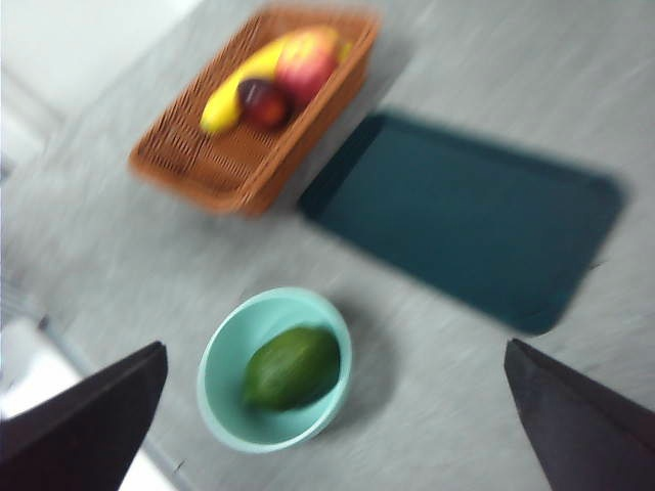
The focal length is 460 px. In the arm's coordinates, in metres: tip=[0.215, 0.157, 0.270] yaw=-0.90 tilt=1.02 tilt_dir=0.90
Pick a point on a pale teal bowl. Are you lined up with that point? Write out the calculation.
Pale teal bowl: pixel (229, 370)
Going straight down, the gripper lands at: (464, 486)
Error right in the image ≈ -0.167 m
Error up in the image ≈ 0.084 m
Image right, in the arm's axes = (cos(yaw), sin(yaw)) = (cos(-0.90), sin(-0.90)) = (0.622, -0.783)
Image up, in the arm's axes = (-sin(yaw), cos(yaw)) = (0.783, 0.622)
Move = error right × image right + error up × image up = -0.167 × (0.622, -0.783) + 0.084 × (0.783, 0.622) = (-0.038, 0.183) m
Target = tip + move = (0.215, 0.157) + (-0.038, 0.183) = (0.177, 0.340) m
Distance to move = √((-0.038)² + 0.183²) = 0.187 m
Lined up (within 0.02 m)? 0.187 ≥ 0.02, so no
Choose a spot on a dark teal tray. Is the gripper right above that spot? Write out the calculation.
Dark teal tray: pixel (466, 217)
Going straight down, the gripper lands at: (464, 486)
Error right in the image ≈ 0.037 m
Error up in the image ≈ 0.216 m
Image right, in the arm's axes = (cos(yaw), sin(yaw)) = (cos(-0.90), sin(-0.90)) = (0.622, -0.783)
Image up, in the arm's axes = (-sin(yaw), cos(yaw)) = (0.783, 0.622)
Move = error right × image right + error up × image up = 0.037 × (0.622, -0.783) + 0.216 × (0.783, 0.622) = (0.192, 0.105) m
Target = tip + move = (0.215, 0.157) + (0.192, 0.105) = (0.407, 0.262) m
Distance to move = √(0.192² + 0.105²) = 0.219 m
Lined up (within 0.02 m)? 0.219 ≥ 0.02, so no
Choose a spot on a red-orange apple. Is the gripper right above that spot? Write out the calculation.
Red-orange apple: pixel (306, 62)
Going straight down, the gripper lands at: (464, 486)
Error right in the image ≈ -0.094 m
Error up in the image ≈ 0.405 m
Image right, in the arm's axes = (cos(yaw), sin(yaw)) = (cos(-0.90), sin(-0.90)) = (0.622, -0.783)
Image up, in the arm's axes = (-sin(yaw), cos(yaw)) = (0.783, 0.622)
Move = error right × image right + error up × image up = -0.094 × (0.622, -0.783) + 0.405 × (0.783, 0.622) = (0.259, 0.326) m
Target = tip + move = (0.215, 0.157) + (0.259, 0.326) = (0.474, 0.483) m
Distance to move = √(0.259² + 0.326²) = 0.416 m
Lined up (within 0.02 m)? 0.416 ≥ 0.02, so no
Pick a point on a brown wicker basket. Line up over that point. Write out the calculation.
Brown wicker basket: pixel (257, 109)
Going straight down, the gripper lands at: (464, 486)
Error right in the image ≈ -0.160 m
Error up in the image ≈ 0.375 m
Image right, in the arm's axes = (cos(yaw), sin(yaw)) = (cos(-0.90), sin(-0.90)) = (0.622, -0.783)
Image up, in the arm's axes = (-sin(yaw), cos(yaw)) = (0.783, 0.622)
Move = error right × image right + error up × image up = -0.160 × (0.622, -0.783) + 0.375 × (0.783, 0.622) = (0.194, 0.359) m
Target = tip + move = (0.215, 0.157) + (0.194, 0.359) = (0.409, 0.516) m
Distance to move = √(0.194² + 0.359²) = 0.408 m
Lined up to begin with (within 0.02 m)? 0.408 ≥ 0.02, so no
